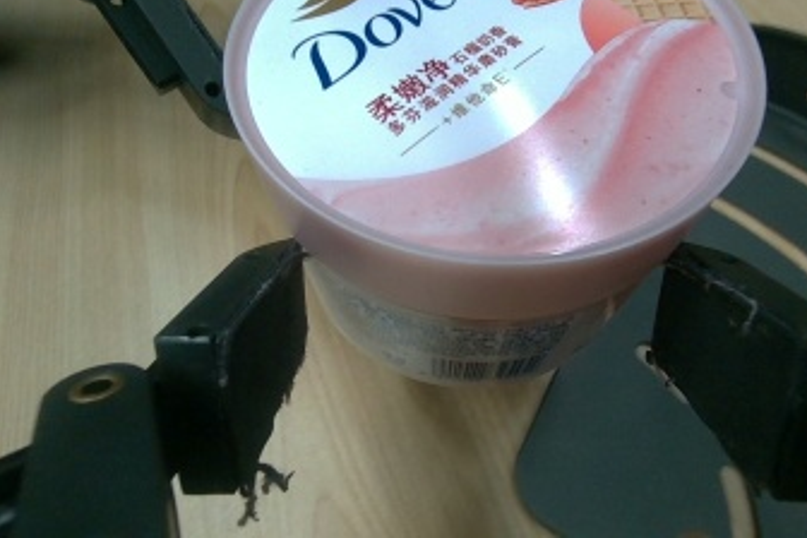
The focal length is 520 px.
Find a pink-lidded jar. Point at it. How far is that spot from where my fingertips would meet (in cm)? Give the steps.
Where the fingertips would meet: pixel (470, 279), depth ≈ 11.2 cm
Pink-lidded jar: pixel (498, 111), depth ≈ 7.4 cm
Forward = object depth - fingertip depth = 7.4 - 11.2 = -3.8 cm
Right of the fingertips ≈ 0.1 cm
Down from the fingertips ≈ -2.6 cm
Distance = √(forward² + right² + down²) = √((-3.8)² + 0.1² + (-2.6)²) = 4.6 cm
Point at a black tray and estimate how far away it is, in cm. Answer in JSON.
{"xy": [623, 459], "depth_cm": 16.8}
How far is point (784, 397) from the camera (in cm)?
6.6
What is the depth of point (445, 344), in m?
0.084
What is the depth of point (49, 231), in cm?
21.7
